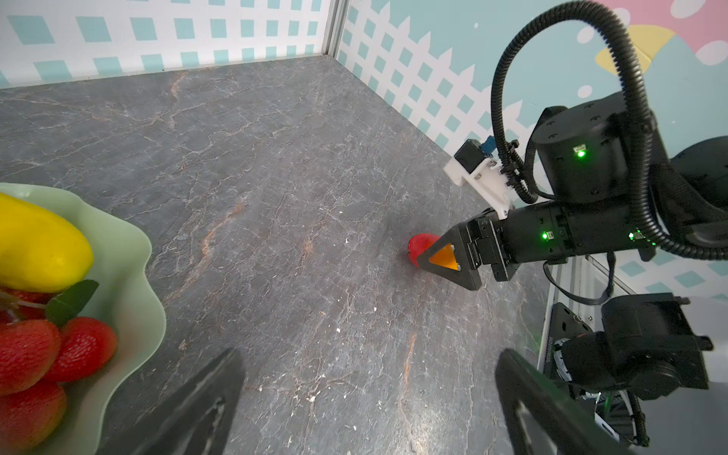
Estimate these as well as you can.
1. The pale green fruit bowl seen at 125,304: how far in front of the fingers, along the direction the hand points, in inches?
3.5in.
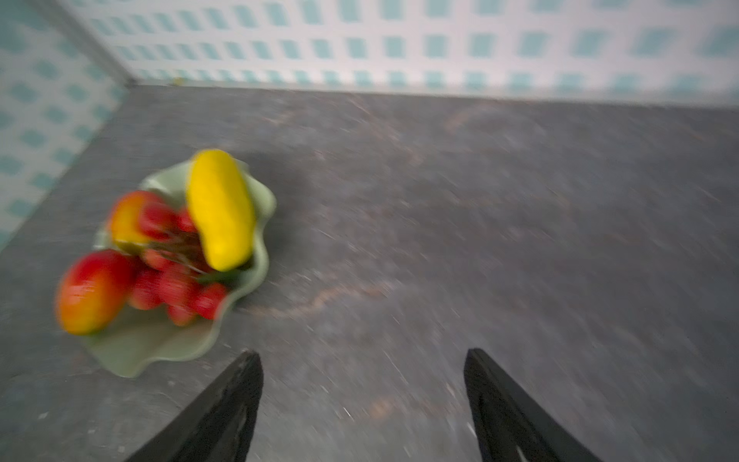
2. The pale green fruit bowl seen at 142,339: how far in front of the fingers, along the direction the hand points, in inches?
5.0in.
